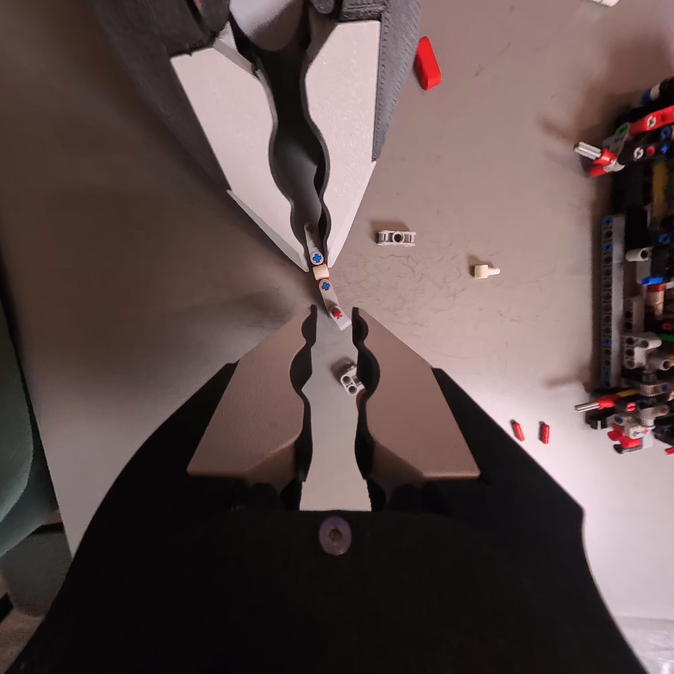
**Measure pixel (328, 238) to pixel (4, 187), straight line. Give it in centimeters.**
Best guess: 17.6 centimeters.

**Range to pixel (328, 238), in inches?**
Estimated at 5.6 inches.

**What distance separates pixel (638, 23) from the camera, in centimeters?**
The depth is 16.7 centimeters.

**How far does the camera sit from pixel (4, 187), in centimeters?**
Its depth is about 15.1 centimeters.

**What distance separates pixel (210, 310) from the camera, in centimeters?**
The depth is 17.4 centimeters.

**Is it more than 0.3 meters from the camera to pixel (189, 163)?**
No

